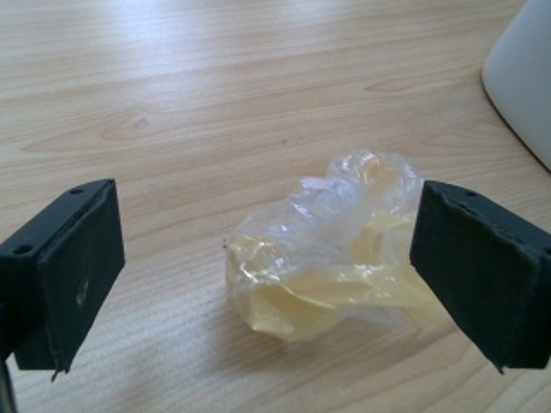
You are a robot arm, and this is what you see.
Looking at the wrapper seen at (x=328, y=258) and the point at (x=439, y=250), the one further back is the wrapper seen at (x=328, y=258).
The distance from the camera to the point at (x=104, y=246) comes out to 9.1 cm.
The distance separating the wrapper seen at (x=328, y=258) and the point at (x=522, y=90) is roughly 22.0 cm.
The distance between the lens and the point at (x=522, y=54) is 25.5 cm.
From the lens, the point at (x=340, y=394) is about 15.2 cm away.
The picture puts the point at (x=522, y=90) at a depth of 25.8 cm.
